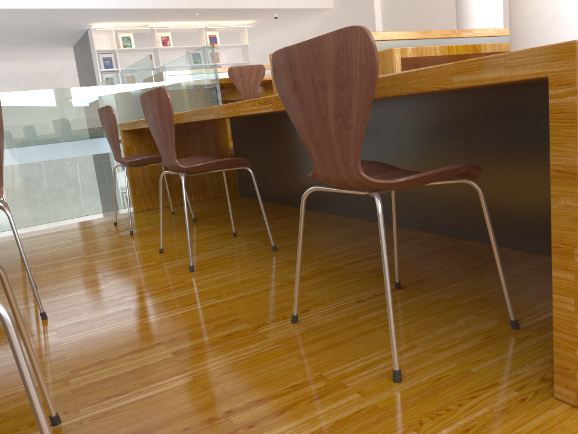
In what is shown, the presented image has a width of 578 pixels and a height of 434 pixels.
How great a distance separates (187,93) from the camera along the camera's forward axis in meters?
3.78

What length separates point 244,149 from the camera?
3585 mm

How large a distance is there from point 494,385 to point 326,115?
63cm

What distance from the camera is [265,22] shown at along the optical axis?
33.4 feet

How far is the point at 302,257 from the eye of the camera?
2030mm

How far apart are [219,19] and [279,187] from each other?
7.09 m

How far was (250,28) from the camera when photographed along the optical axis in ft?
35.2

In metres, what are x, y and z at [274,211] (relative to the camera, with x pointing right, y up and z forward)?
(-0.08, 0.03, 3.05)

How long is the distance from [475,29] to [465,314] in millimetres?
2651

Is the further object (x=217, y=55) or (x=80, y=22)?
(x=217, y=55)

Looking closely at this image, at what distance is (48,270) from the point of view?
227cm

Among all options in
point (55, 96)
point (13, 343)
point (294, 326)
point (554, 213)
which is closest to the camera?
point (13, 343)

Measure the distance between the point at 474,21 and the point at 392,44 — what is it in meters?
2.30

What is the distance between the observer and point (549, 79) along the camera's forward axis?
0.83 meters

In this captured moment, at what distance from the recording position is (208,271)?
198 cm

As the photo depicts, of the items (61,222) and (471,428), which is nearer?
(471,428)

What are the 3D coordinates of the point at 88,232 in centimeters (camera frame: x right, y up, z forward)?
(-117, -9, 307)

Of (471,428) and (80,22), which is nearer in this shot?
(471,428)

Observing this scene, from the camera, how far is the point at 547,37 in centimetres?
186

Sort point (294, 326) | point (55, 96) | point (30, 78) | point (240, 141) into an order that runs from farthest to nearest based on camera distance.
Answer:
point (30, 78) → point (55, 96) → point (240, 141) → point (294, 326)

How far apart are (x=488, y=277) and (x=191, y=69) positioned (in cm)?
334

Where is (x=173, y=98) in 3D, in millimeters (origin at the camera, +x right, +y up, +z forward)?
(-821, 838, 3725)

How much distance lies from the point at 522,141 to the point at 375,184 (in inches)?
34.8
